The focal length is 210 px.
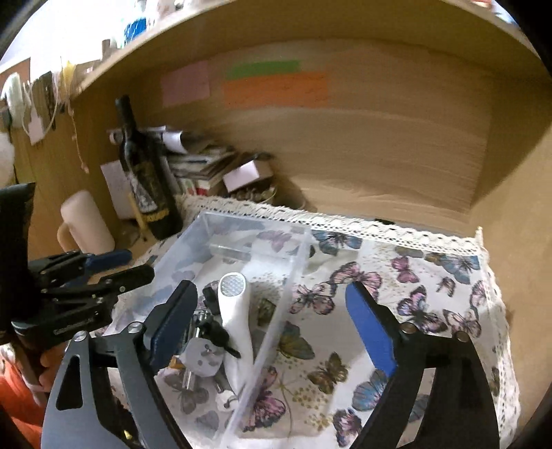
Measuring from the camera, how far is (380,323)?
0.247 feet

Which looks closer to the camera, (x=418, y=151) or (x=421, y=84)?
(x=421, y=84)

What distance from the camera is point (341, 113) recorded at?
31.1 centimetres

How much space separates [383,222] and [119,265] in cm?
39.0

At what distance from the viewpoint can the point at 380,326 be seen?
0.245 feet

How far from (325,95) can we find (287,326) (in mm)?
354

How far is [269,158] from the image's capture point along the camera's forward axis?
0.414 m

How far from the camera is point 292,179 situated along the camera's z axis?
1.392 ft

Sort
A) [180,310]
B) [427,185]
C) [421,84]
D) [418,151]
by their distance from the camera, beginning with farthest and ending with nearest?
[427,185]
[418,151]
[421,84]
[180,310]

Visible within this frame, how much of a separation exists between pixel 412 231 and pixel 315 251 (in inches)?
6.88

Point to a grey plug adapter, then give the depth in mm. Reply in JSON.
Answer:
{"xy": [201, 359], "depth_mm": 169}

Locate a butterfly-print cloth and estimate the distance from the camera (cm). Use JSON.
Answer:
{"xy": [414, 283], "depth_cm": 25.1}

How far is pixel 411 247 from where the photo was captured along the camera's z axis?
301mm

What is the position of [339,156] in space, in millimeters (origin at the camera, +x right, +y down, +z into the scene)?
(126, -132, 361)

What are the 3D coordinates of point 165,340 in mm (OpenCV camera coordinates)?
(-43, 46, 71)

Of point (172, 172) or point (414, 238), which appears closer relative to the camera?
point (414, 238)

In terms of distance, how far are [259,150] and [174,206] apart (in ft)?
0.673

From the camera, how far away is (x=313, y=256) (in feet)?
1.047

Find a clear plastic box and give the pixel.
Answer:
[207,221]

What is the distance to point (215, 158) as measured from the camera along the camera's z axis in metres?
0.354
